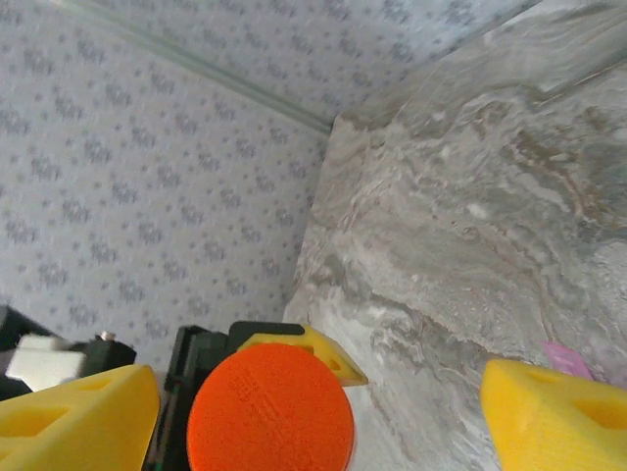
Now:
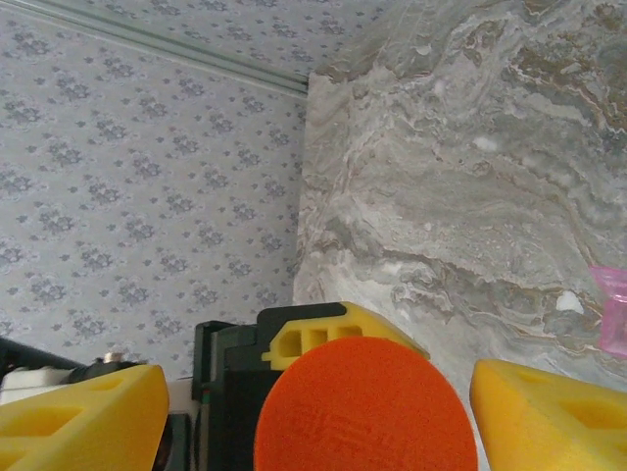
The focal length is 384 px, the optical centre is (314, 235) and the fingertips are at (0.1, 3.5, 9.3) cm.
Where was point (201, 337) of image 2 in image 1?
[182, 337]
